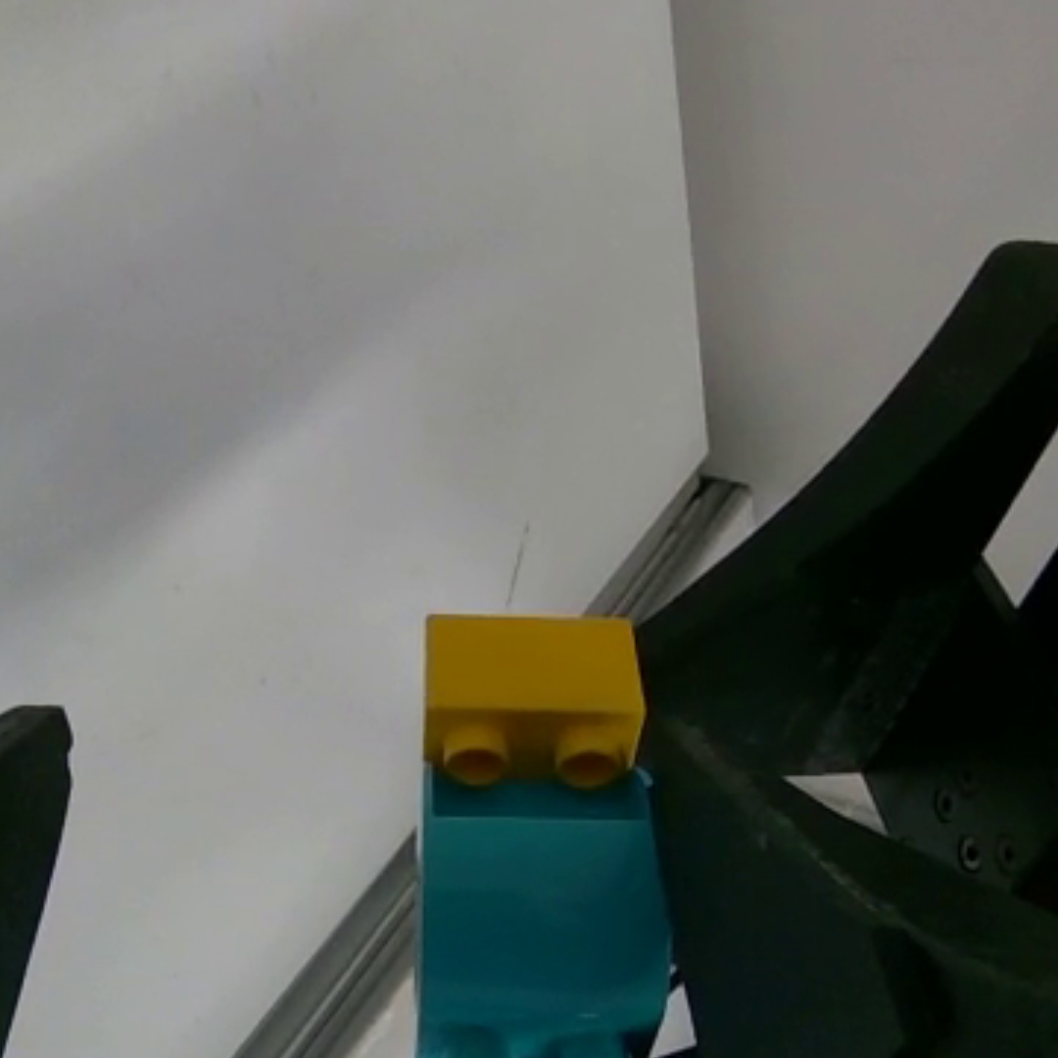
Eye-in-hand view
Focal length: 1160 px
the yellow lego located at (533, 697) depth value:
16 centimeters
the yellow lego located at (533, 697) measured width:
3 centimeters
